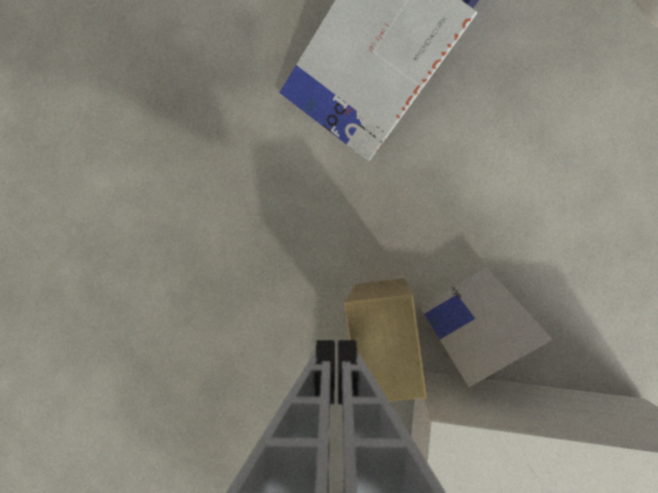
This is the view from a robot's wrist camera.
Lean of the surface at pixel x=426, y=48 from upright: 75°
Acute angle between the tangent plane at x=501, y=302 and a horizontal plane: 54°
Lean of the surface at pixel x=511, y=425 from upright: 1°
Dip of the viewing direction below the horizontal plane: 83°
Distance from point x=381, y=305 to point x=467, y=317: 8 cm
